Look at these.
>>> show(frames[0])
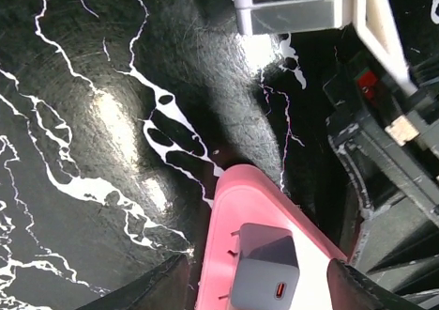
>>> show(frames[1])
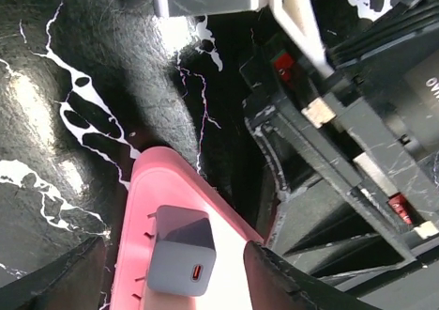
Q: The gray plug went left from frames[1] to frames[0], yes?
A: no
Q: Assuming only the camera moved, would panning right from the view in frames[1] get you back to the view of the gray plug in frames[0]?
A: no
